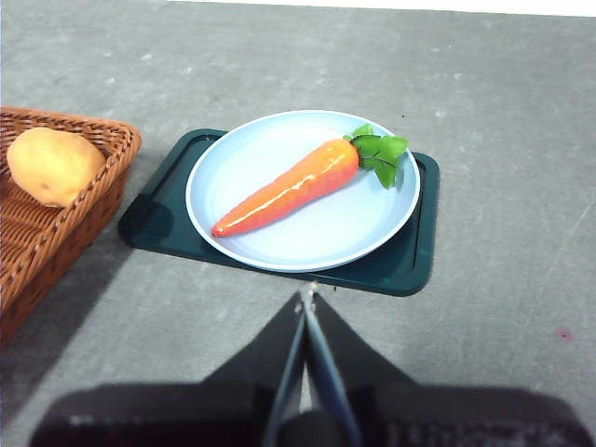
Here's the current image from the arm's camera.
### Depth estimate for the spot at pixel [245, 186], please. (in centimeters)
Looking through the camera, the spot at pixel [245, 186] is about 37.8 centimeters away.

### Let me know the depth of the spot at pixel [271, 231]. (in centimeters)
The distance from the camera to the spot at pixel [271, 231] is 34.4 centimeters.

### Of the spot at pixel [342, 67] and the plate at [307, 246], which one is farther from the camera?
Depth comparison of the plate at [307, 246] and the spot at pixel [342, 67]: the farther is the spot at pixel [342, 67].

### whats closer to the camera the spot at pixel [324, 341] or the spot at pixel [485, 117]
The spot at pixel [324, 341] and the spot at pixel [485, 117] differ in depth, and the closer of them is the spot at pixel [324, 341].

